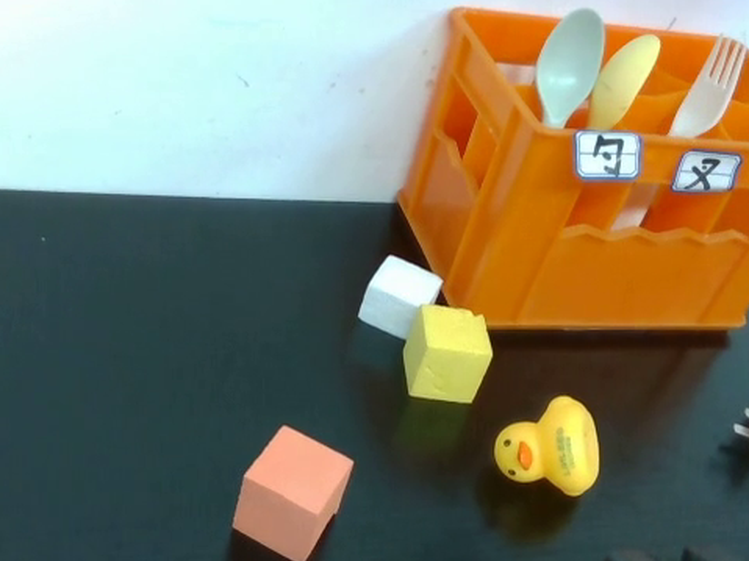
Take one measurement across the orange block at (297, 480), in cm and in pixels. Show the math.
Actual size ≈ 5.1 cm
Edge pixels: (263, 544), (317, 443)
Size in the image = sqrt((317 - 263)^2 + (544 - 443)^2) = 115 px
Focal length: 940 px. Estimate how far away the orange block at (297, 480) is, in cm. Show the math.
Distance = focal length * actual size / size in the image = 940 * 5.1 / 115 = 41.7 cm
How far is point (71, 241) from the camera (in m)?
0.56
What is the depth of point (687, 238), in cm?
55.7
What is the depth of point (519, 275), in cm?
55.2
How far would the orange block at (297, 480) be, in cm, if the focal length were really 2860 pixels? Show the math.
Distance = focal length * actual size / size in the image = 2860 * 5.1 / 115 = 126.8 cm
